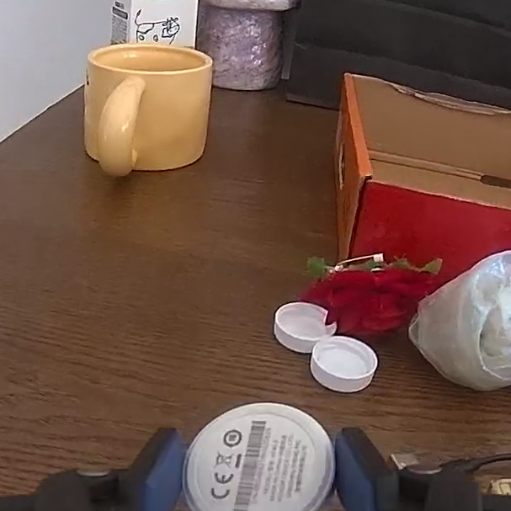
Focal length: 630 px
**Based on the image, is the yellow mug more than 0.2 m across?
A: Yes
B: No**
B

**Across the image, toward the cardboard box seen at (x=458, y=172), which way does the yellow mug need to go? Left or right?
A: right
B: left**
A

